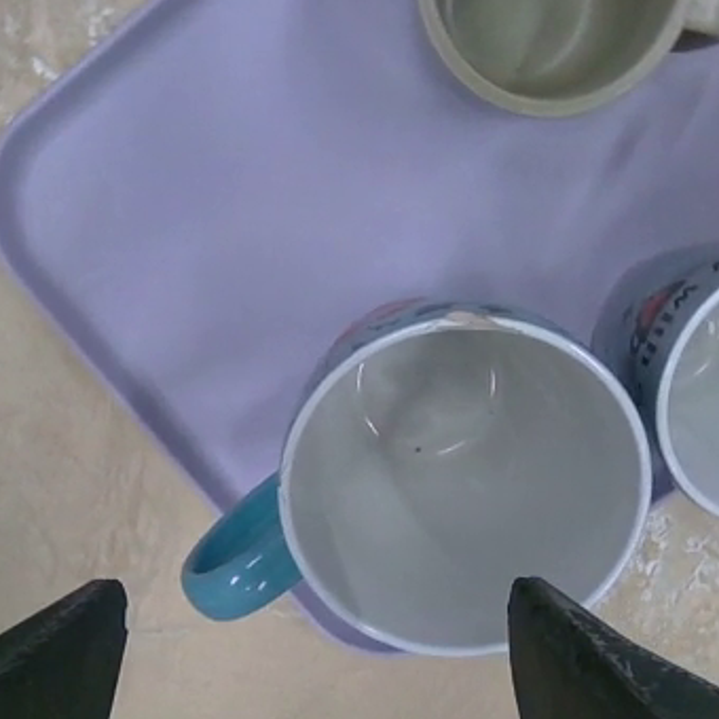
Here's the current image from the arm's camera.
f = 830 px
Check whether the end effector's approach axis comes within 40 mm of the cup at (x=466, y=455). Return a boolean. False
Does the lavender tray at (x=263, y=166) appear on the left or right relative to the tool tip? To reach the lavender tray, the hand has to go left.
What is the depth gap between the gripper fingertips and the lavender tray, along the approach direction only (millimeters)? The remaining forward travel before the fingers are even with the lavender tray is 158 mm.
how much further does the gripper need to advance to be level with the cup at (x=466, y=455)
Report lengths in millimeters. To be level with the cup at (x=466, y=455), the gripper must still advance 110 mm.
